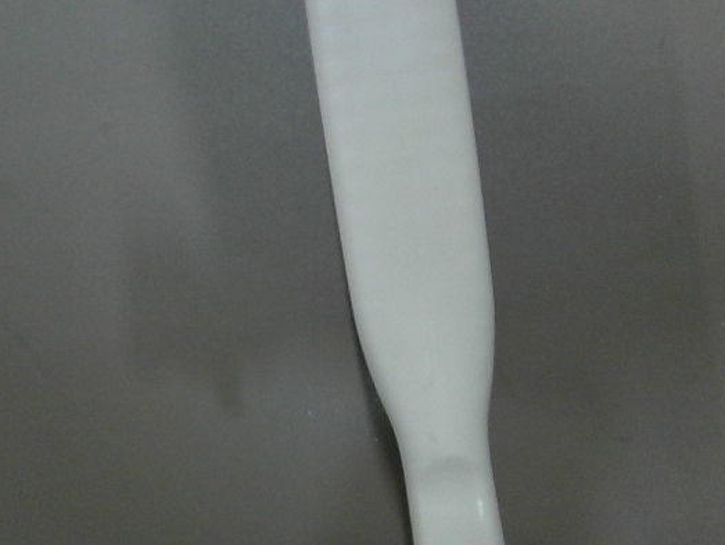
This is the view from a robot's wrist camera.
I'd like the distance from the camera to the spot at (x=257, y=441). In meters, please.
About 0.238 meters.
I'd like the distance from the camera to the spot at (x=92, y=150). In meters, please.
About 0.231 meters.
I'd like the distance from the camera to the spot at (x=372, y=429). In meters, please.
About 0.236 meters.
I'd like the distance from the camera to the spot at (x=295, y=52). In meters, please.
About 0.225 meters.
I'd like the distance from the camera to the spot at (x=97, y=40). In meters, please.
About 0.227 meters.
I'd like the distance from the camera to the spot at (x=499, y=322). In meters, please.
About 0.231 meters.
